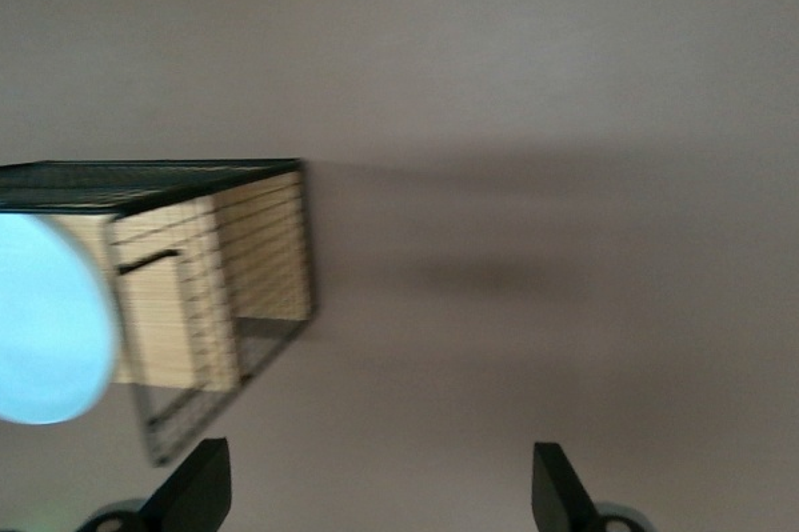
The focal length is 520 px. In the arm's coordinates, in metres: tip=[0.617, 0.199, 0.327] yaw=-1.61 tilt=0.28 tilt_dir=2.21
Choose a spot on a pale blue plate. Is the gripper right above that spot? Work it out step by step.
Pale blue plate: pixel (54, 318)
Where the gripper would land: (483, 230)
Error right in the picture ≈ -0.293 m
Error up in the picture ≈ -0.034 m
Picture right, in the arm's axes = (cos(yaw), sin(yaw)) = (cos(-1.61), sin(-1.61)) = (-0.039, -0.999)
Picture up, in the arm's axes = (-sin(yaw), cos(yaw)) = (0.999, -0.039)
Move = error right · picture right + error up · picture up = -0.293 · (-0.039, -0.999) + (-0.034) · (0.999, -0.039) = (-0.023, 0.294) m
Target = tip + move = (0.617, 0.199) + (-0.023, 0.294) = (0.594, 0.493) m
Distance to move = √((-0.023)² + 0.294²) = 0.295 m
Lined up (within 0.02 m)? 0.295 ≥ 0.02, so no
